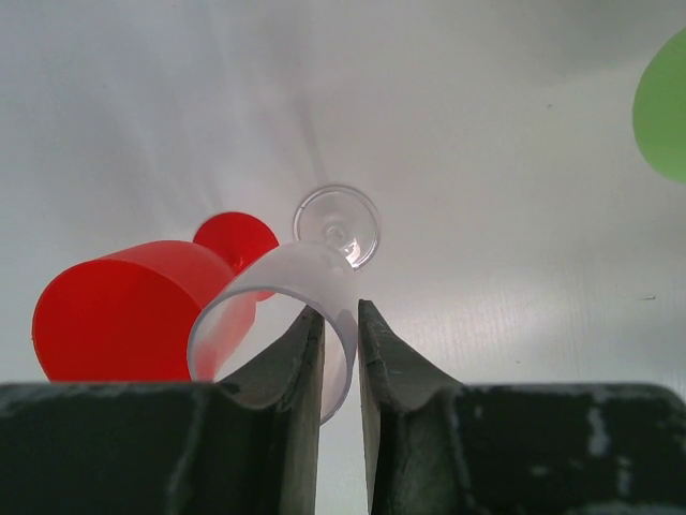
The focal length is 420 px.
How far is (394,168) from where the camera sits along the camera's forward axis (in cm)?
32.2

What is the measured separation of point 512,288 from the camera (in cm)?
34.2

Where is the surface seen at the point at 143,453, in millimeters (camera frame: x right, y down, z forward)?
(-15, 15, 31)

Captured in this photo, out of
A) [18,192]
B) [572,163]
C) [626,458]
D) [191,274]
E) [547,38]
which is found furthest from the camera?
[18,192]

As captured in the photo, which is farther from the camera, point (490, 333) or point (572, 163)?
point (490, 333)

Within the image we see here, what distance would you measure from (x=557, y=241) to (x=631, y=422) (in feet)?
1.09

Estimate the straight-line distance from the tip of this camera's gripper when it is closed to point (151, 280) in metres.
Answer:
0.09

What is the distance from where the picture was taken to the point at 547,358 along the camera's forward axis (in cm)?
35.7

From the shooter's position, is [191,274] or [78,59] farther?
[78,59]

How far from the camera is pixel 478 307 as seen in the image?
0.35 m

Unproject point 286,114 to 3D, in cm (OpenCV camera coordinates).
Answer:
(-4.5, -10.9, 31.5)

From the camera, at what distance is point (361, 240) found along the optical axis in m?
0.34

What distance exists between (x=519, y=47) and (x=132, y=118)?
0.29 m

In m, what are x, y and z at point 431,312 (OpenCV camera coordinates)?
(0.072, 0.046, 0.351)

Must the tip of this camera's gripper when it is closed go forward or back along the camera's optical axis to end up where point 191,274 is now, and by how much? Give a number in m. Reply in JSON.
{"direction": "forward", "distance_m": 0.040}

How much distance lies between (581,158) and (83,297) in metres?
0.34

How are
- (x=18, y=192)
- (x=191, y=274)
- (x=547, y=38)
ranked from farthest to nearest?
(x=18, y=192) → (x=547, y=38) → (x=191, y=274)

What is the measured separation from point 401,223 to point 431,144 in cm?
6.5

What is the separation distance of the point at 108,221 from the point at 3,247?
0.329 feet

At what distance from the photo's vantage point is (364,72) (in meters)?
0.30

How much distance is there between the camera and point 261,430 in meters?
0.05

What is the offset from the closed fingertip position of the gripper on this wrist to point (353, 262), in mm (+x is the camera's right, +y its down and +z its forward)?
(8, -15, 194)

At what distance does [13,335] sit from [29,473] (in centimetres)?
45.0

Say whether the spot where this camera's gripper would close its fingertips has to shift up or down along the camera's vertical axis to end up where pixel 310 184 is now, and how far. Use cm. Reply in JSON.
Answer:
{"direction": "up", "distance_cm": 7.7}

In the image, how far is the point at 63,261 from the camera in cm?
35.6

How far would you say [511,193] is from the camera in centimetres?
32.2

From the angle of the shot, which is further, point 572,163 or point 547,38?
point 572,163
